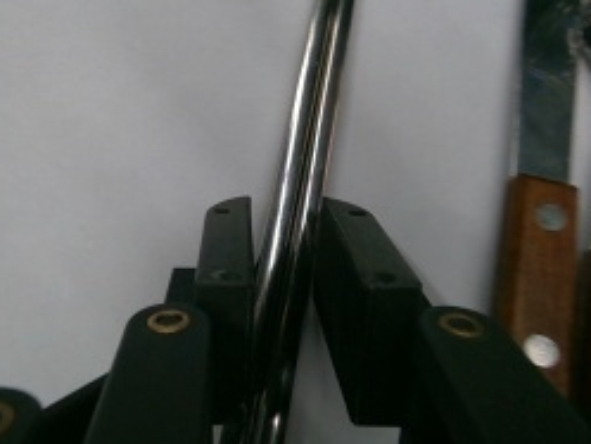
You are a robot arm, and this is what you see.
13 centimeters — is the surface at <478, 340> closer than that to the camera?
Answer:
Yes.
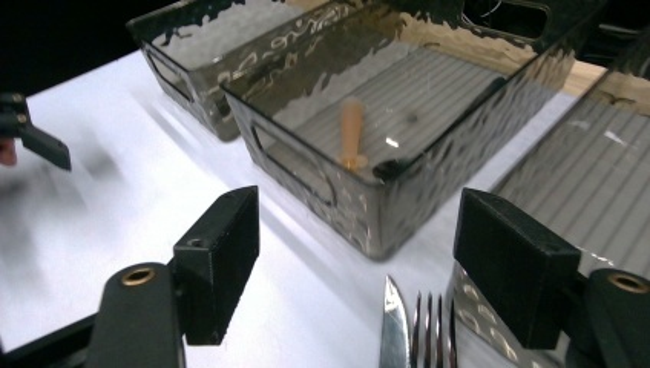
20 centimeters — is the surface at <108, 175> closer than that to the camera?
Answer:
No.
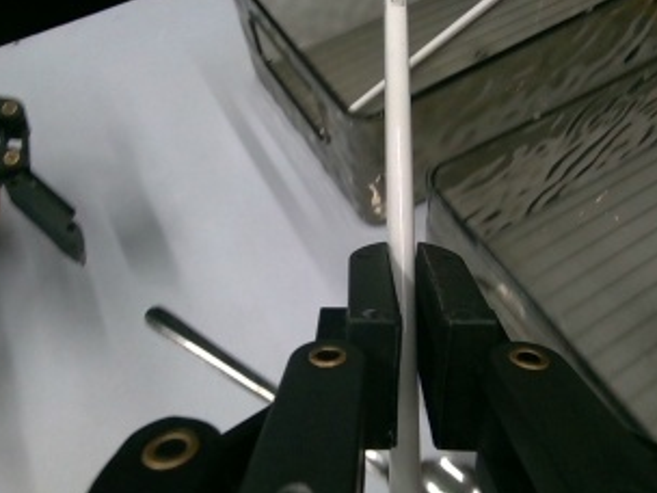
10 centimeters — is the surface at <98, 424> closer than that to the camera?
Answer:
No.
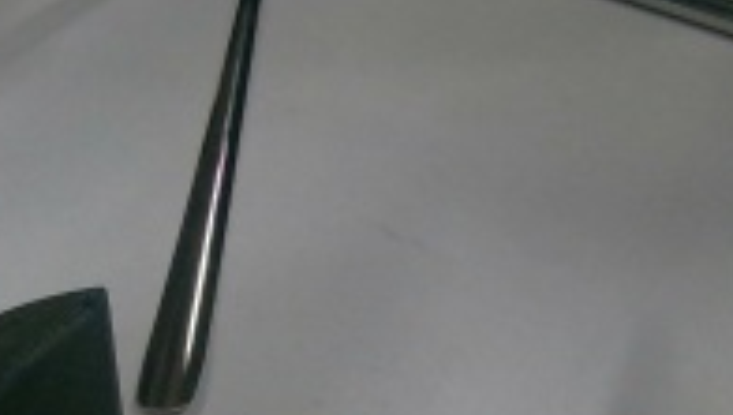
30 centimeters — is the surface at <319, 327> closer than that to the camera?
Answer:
Yes.
